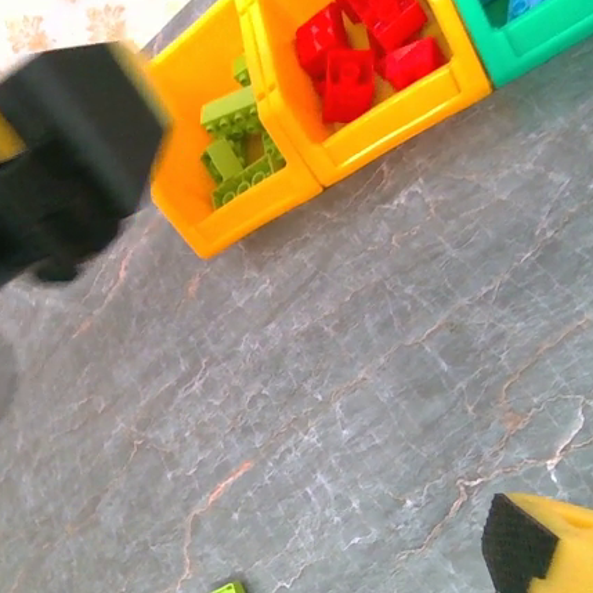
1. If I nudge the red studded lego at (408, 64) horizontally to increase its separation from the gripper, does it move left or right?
right
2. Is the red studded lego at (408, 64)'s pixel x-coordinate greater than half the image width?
yes
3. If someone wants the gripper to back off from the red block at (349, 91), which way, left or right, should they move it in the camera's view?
left
